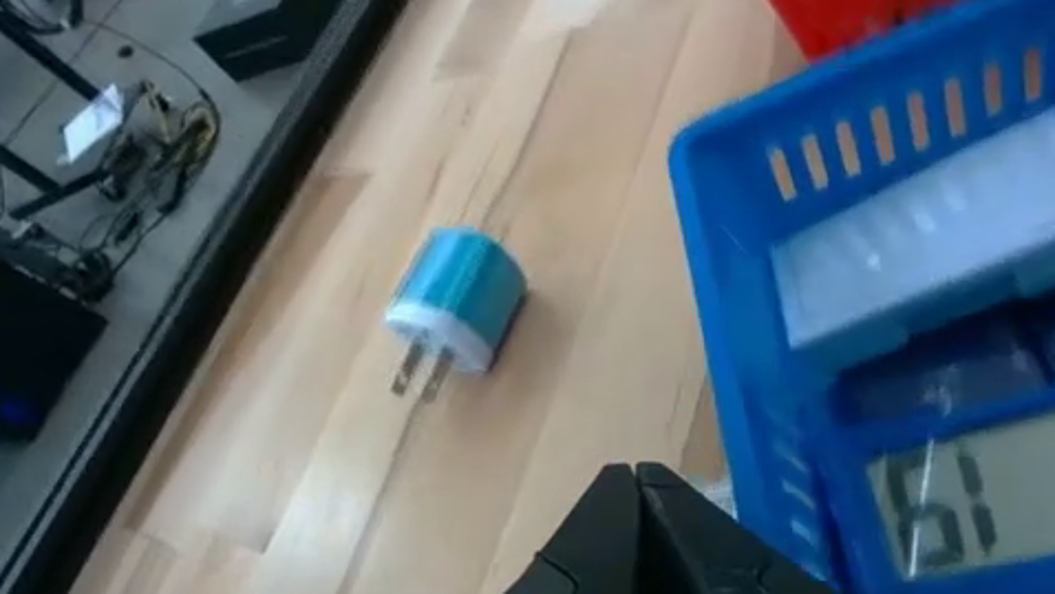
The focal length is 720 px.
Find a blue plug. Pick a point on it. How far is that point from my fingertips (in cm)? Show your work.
Where the fingertips would meet: pixel (635, 492), depth: about 11.0 cm
Blue plug: pixel (453, 305), depth: about 20.5 cm
Ahead = object depth - fingertip depth = 20.5 - 11.0 = 9.5 cm
Right of the fingertips: about -4.3 cm
Down from the fingertips: about -3.6 cm
Total distance = sqrt(ahead^2 + right^2 + down^2) = sqrt(9.5^2 + (-4.3)^2 + (-3.6)^2) = 11.0 cm
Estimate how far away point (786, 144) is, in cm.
14.5
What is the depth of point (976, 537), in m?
0.11
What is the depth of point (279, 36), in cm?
252.8
